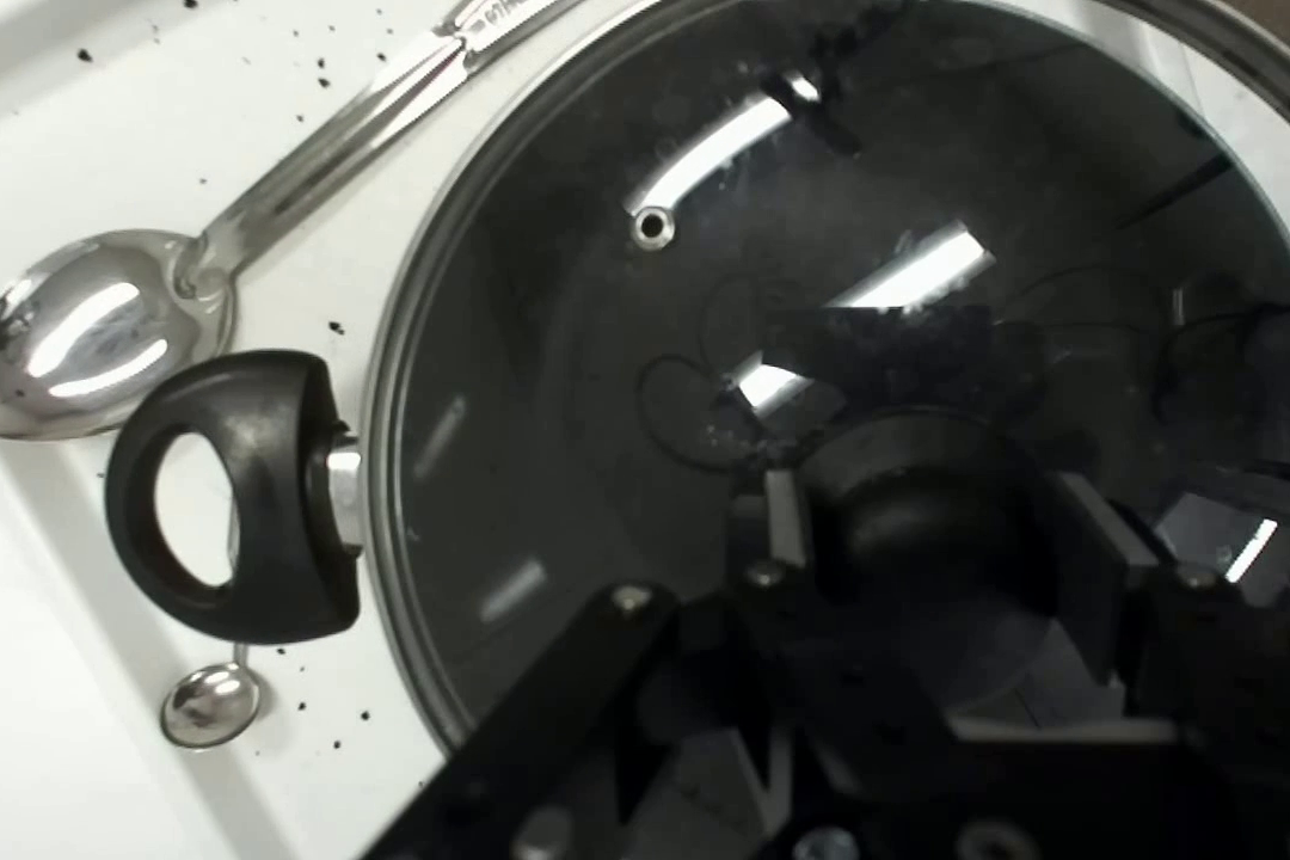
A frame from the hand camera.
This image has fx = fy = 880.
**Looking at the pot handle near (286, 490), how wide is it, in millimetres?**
It measures about 59 mm.

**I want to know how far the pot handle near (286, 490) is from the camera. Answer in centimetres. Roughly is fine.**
Depth: 23 cm.

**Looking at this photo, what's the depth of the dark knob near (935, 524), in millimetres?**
It's 161 mm away.

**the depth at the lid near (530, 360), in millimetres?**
It's 223 mm away.

